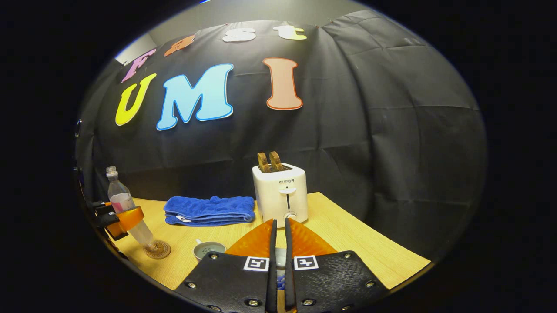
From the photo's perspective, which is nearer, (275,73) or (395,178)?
(395,178)

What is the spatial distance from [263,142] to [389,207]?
0.56m

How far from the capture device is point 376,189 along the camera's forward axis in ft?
1.40

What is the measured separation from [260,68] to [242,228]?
702mm

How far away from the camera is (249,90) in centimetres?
49.3

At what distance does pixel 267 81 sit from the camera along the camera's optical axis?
1.678 feet

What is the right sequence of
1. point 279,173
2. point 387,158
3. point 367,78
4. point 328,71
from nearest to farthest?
point 279,173, point 387,158, point 367,78, point 328,71

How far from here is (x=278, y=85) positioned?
1.727 feet

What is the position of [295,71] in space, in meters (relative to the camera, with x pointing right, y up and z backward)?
(0.079, 0.484, -0.541)

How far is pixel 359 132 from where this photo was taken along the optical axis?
488 millimetres

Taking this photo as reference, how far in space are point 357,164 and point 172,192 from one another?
0.79 m

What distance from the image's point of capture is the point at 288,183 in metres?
0.31

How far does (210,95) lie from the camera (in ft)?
1.48

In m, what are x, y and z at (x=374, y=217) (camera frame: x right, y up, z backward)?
(0.377, -0.259, -0.413)

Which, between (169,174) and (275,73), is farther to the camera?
(275,73)

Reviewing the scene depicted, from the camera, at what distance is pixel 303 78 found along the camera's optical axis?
0.55m

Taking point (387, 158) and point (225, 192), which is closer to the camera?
point (387, 158)

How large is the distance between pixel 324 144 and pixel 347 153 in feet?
0.36

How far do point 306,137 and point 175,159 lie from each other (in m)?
0.55

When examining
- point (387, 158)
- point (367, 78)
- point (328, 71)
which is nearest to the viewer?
point (387, 158)

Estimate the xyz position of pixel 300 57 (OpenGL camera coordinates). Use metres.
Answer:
(0.113, 0.617, -0.542)

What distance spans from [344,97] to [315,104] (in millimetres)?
144

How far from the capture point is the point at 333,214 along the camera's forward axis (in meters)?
0.35
